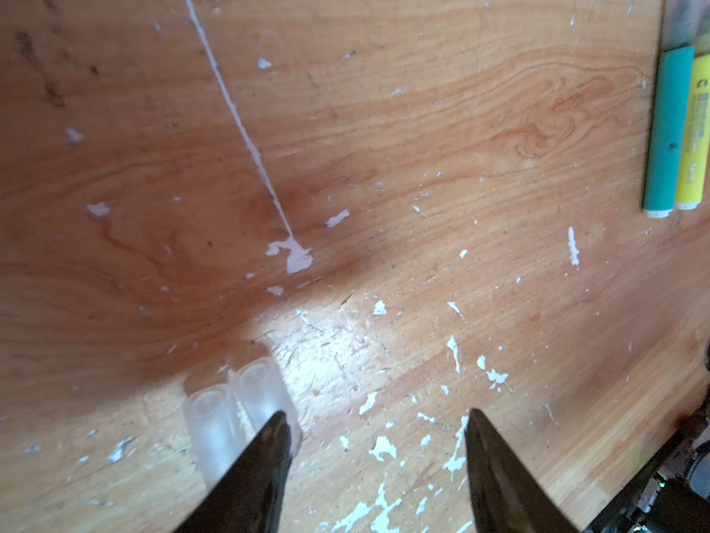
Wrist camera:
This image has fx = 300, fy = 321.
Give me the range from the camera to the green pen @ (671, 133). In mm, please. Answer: about 178 mm
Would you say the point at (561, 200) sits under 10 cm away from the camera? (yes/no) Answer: no
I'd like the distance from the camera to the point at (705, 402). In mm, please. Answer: about 366 mm
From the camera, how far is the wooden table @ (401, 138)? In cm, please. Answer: about 11.9 cm
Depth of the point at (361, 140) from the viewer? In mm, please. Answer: about 113 mm
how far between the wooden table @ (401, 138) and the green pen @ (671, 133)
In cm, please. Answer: about 19.6 cm
